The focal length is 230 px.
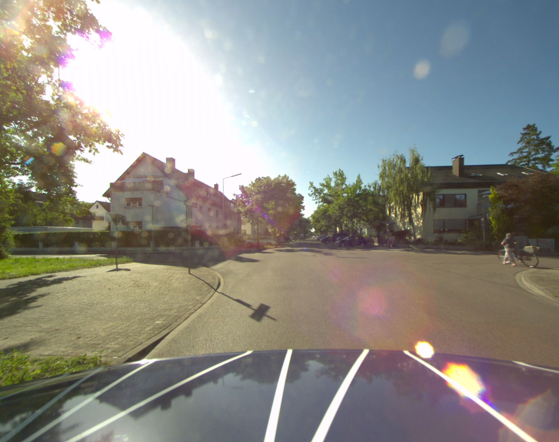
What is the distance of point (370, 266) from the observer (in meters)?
11.3

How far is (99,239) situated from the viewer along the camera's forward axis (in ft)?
80.7

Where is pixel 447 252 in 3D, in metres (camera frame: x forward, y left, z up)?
(18.95, -14.85, -2.73)

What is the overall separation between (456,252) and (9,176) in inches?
1122

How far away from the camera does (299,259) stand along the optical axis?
15093 mm

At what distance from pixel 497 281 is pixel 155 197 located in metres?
30.3

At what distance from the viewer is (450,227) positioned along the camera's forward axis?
23580mm

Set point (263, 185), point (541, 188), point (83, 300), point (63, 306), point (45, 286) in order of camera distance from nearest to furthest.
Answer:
point (63, 306)
point (83, 300)
point (45, 286)
point (541, 188)
point (263, 185)

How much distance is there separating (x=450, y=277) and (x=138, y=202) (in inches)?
1201

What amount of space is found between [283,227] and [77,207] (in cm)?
5266

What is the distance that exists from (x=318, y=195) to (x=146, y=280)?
28416mm

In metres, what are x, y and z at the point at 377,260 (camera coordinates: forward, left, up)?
(13.74, -6.17, -2.49)

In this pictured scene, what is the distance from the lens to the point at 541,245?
1675cm

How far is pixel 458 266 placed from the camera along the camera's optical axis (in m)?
11.0

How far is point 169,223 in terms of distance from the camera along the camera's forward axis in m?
29.6

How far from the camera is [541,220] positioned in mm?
17300

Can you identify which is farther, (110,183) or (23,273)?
(110,183)

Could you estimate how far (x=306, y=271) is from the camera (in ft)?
33.6

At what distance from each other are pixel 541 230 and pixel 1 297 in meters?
30.6

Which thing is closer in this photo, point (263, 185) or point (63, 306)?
point (63, 306)

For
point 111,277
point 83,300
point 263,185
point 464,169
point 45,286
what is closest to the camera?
point 83,300

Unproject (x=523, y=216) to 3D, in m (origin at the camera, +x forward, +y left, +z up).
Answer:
(17.09, -19.50, 0.39)

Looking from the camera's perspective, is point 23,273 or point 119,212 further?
point 119,212
